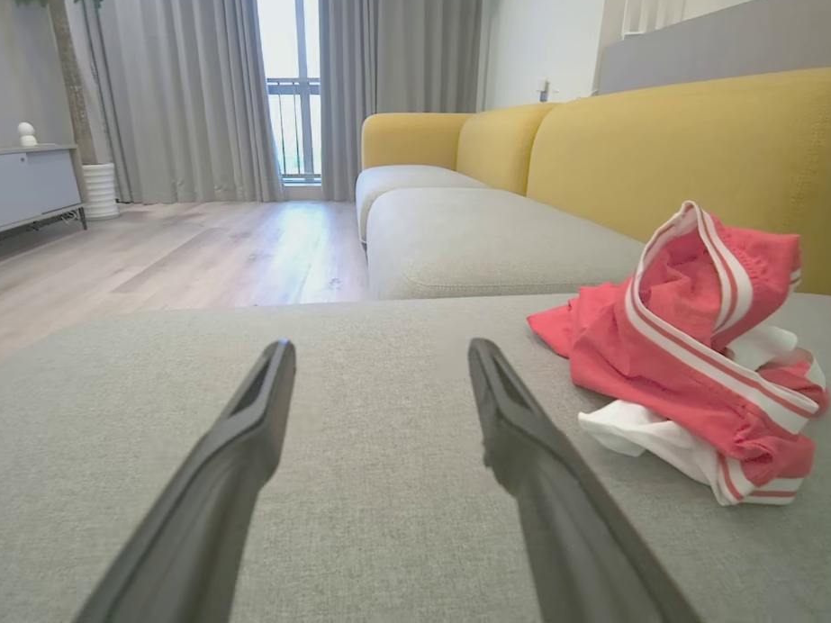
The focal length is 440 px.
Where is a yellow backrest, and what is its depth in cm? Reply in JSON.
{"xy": [808, 151], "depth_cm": 64.0}
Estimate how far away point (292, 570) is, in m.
0.208
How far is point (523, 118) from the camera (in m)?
1.773
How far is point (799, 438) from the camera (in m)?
0.225
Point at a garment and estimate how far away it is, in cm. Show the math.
Pixel: (661, 338)
Endpoints: (640, 258), (802, 478)
Size in the image = √((802 - 640)² + (478 - 258)²) = 273 px
Actual size ≈ 14.8 cm
Depth = focal length · actual size / size in the image = 440 · 14.8 / 273 = 23.9 cm
